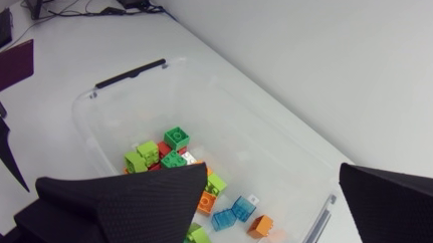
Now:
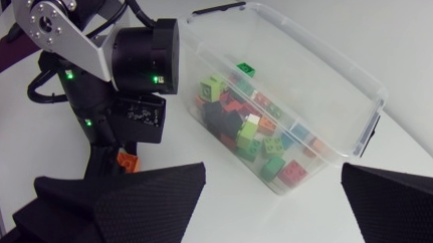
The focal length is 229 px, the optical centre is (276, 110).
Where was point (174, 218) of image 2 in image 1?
on the gripper
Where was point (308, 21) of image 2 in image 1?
[268, 58]
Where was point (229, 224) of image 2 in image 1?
out of view
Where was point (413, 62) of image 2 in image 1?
[390, 105]
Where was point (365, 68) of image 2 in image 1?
[333, 113]
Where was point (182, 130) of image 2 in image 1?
hidden
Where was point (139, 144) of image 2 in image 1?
hidden
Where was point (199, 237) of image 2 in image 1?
out of view
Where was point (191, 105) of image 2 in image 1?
hidden
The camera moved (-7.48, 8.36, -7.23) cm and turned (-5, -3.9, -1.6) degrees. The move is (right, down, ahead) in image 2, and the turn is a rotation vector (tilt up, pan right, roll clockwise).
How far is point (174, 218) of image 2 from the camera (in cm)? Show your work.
Same point in image 1: it moves with the camera, so can't triangulate
Estimated depth: about 6.8 cm
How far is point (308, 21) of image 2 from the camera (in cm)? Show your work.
Same point in image 1: (268, 58)
Lens distortion: too large to triangulate
Estimated depth: about 66.9 cm
